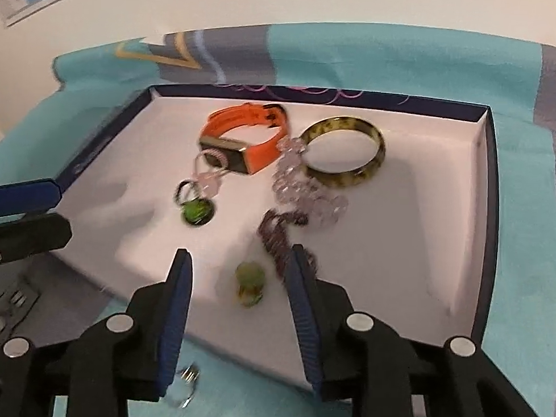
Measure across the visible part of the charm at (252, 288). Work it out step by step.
True span ≈ 2.3 cm
Endpoints: (249, 261), (254, 305)
Span in the image = √((254 - 249)² + (305 - 261)²) = 44 px
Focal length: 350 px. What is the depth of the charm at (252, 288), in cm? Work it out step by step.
Depth = focal length × true span / span in the image = 350 × 2.3 / 44 = 18.3 cm
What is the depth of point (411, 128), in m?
0.218
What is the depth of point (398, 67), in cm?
26.4
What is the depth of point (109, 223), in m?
0.249
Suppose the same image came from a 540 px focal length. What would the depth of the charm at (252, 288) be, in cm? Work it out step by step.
Depth = focal length × true span / span in the image = 540 × 2.3 / 44 = 28.2 cm
